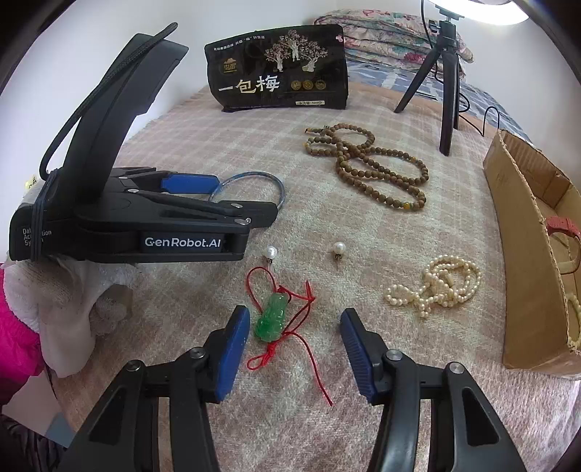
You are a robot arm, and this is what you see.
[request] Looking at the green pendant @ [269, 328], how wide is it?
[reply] 1.4 centimeters
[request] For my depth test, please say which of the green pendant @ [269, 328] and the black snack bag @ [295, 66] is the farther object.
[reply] The black snack bag
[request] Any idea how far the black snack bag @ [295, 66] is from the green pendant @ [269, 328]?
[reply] 35.6 centimeters
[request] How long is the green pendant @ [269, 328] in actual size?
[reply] 3.1 centimeters
